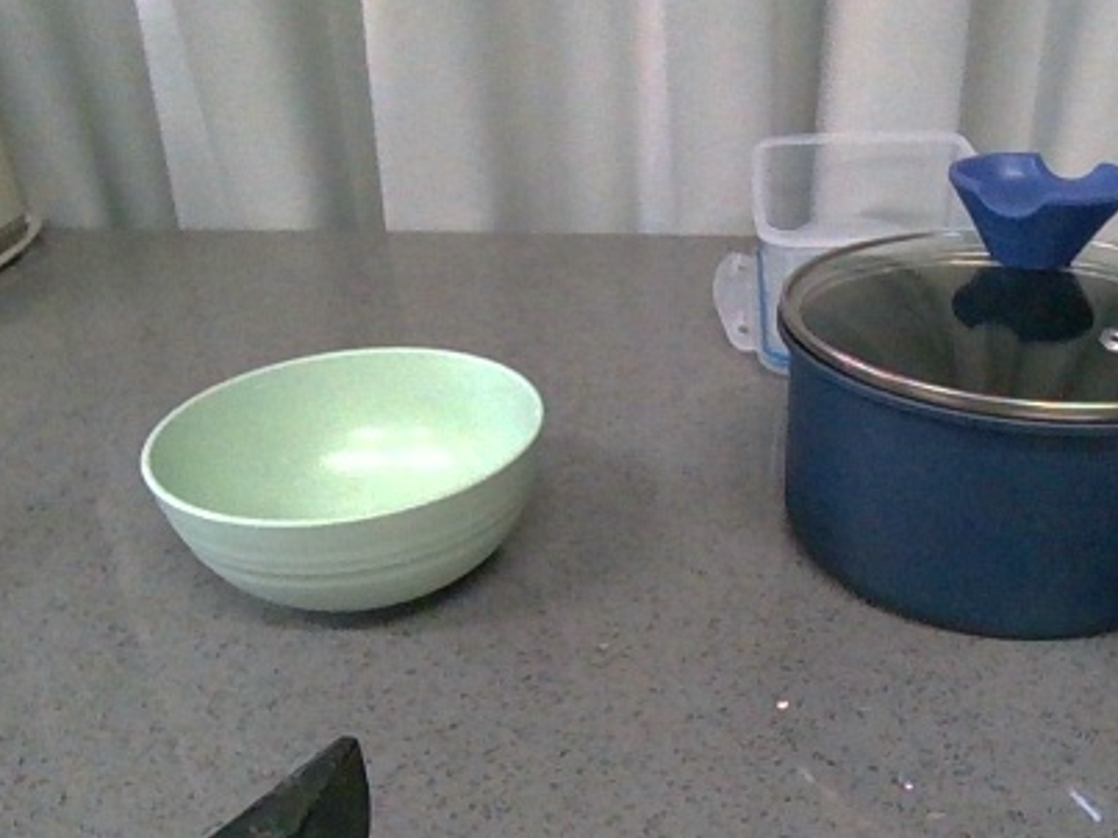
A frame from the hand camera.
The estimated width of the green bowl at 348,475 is 12.0 cm.
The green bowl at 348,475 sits 42.8 cm from the camera.
